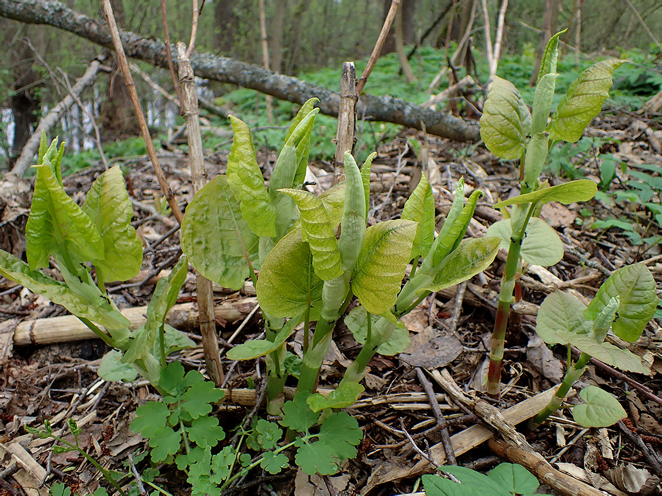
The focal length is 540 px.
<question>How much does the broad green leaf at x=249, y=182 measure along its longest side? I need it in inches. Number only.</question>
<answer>4</answer>
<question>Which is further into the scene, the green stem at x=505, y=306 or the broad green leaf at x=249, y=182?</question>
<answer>green stem</answer>
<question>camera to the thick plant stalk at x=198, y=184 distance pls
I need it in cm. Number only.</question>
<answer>52</answer>
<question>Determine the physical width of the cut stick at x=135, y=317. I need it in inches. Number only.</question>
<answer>1</answer>
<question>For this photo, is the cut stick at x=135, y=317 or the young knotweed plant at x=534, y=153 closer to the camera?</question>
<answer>young knotweed plant</answer>
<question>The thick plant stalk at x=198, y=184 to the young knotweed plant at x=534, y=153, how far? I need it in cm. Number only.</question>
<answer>31</answer>
